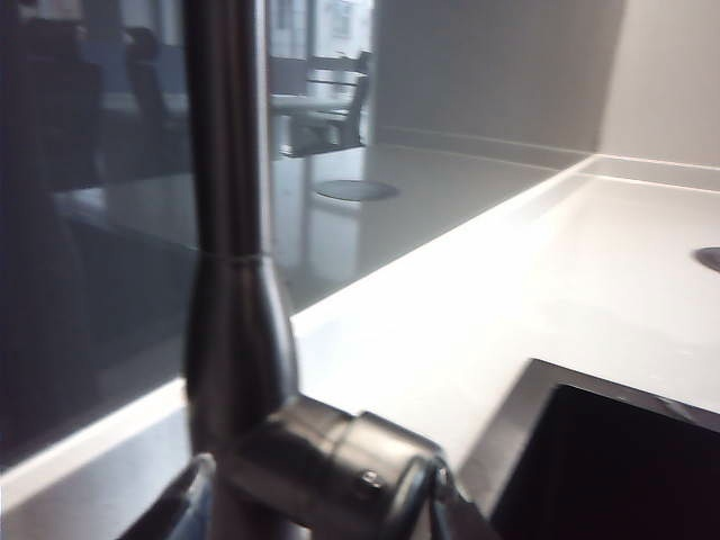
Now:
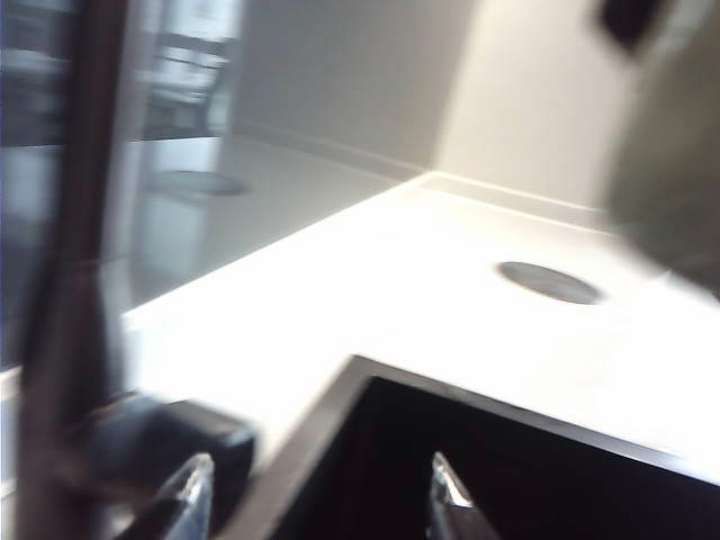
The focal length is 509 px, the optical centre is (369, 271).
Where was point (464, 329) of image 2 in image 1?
[661, 329]
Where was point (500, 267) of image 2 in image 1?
[695, 255]
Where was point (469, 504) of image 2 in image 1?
on the gripper
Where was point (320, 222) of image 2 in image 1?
[478, 217]
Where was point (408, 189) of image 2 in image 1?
[576, 176]
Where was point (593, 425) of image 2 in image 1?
out of view
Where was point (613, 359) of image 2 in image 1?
out of view
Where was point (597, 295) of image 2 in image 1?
out of view
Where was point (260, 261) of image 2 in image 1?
[417, 261]
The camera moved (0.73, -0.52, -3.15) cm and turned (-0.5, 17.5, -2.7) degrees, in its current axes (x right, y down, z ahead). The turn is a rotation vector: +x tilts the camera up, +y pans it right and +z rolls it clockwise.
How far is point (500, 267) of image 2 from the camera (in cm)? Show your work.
Same point in image 1: (695, 255)
Lens distortion: small
With the camera's turn undone = (695, 255) rotated by (0.5, -17.5, 2.7) degrees = (507, 263)
Disparity in x = 507 − 500 = 7 px, too small to triangulate
Depth ≈ 81.5 cm
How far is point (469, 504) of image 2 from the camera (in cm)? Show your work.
Same point in image 1: it moves with the camera, so can't triangulate
Depth ≈ 8.3 cm
